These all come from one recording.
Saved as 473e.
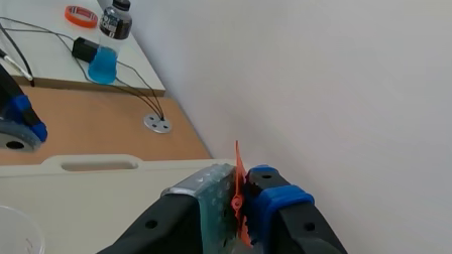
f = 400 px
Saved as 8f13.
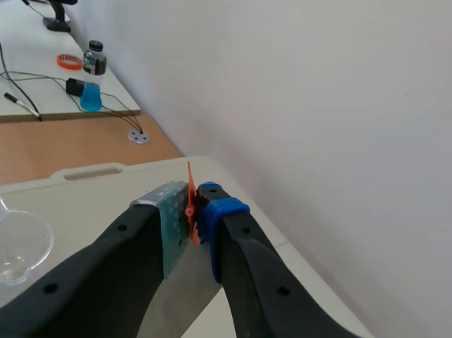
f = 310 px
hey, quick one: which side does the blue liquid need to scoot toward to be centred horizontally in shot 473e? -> right
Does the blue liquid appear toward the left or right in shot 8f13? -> left
